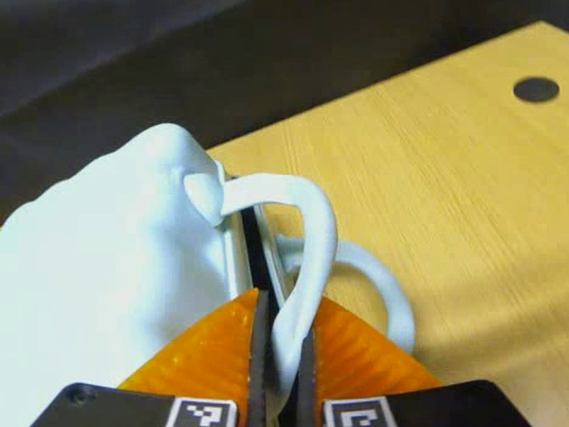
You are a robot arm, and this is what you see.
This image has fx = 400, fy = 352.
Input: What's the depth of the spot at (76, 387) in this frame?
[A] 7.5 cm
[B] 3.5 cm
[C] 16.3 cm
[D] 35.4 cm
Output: A
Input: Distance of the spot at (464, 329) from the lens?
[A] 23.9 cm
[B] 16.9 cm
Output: A
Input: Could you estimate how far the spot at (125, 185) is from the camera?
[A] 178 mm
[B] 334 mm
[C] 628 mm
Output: A
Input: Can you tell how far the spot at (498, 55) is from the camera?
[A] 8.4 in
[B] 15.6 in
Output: B
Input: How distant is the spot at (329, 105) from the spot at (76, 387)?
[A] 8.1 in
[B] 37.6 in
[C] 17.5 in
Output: C
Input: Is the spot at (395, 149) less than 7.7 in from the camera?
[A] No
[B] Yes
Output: A
